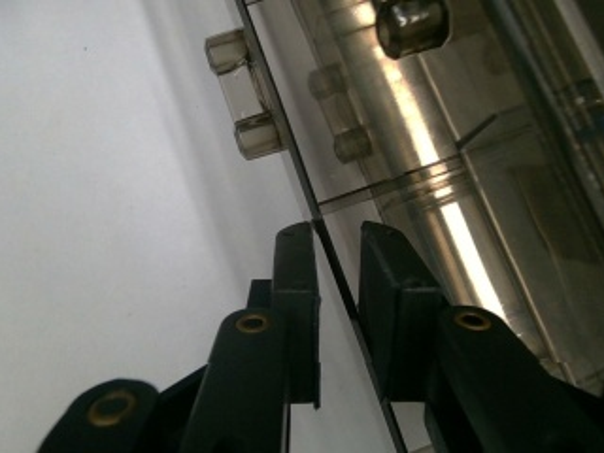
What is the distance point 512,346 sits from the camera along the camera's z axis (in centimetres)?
6.3

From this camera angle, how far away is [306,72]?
0.546 feet

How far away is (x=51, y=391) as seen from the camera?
150mm

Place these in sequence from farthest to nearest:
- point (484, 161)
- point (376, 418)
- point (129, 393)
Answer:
point (376, 418)
point (484, 161)
point (129, 393)

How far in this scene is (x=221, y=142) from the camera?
163 mm

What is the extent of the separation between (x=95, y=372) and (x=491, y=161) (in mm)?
149

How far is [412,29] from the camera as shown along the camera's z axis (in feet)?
0.24

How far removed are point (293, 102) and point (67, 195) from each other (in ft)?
0.32

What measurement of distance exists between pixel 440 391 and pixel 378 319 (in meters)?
0.02

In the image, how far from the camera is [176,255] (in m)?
0.16

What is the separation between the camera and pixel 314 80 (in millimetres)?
166

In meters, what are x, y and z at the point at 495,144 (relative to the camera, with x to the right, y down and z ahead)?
(0.036, -0.016, 0.077)

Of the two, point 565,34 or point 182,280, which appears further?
point 182,280

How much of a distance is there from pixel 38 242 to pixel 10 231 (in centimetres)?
1.2

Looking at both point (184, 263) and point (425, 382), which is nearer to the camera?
point (425, 382)

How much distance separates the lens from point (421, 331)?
7.4cm

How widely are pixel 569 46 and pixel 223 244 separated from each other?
0.12 m

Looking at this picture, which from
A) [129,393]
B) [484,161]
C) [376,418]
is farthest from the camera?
[376,418]

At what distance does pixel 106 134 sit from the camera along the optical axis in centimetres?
16.3

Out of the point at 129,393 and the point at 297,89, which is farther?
the point at 297,89

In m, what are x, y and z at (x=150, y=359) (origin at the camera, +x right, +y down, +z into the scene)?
(-0.056, 0.049, 0.152)

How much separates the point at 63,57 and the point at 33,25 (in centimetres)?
2.0

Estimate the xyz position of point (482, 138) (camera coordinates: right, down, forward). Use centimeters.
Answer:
(3.5, -1.7, 8.0)
